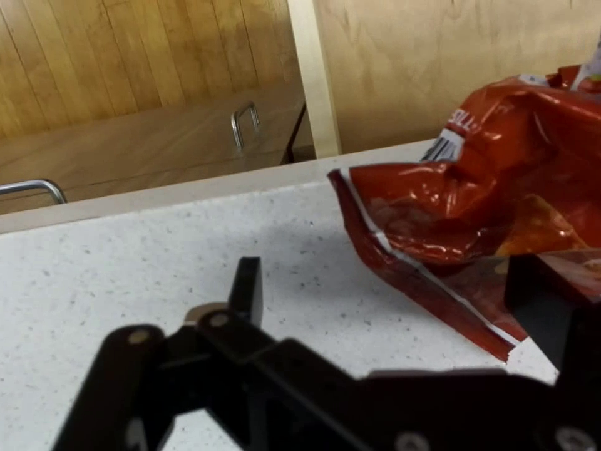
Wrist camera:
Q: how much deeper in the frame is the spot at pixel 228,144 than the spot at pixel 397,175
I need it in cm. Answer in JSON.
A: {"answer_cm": 32.6}
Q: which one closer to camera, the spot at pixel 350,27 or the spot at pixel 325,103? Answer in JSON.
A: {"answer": "spot at pixel 325,103"}
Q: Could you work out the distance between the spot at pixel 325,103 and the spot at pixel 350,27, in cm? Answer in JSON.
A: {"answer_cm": 9.9}
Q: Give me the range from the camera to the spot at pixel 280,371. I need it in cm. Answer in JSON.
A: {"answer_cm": 8.8}
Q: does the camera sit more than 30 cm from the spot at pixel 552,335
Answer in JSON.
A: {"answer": false}
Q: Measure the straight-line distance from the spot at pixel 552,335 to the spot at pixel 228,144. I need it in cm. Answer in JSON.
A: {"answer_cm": 37.6}
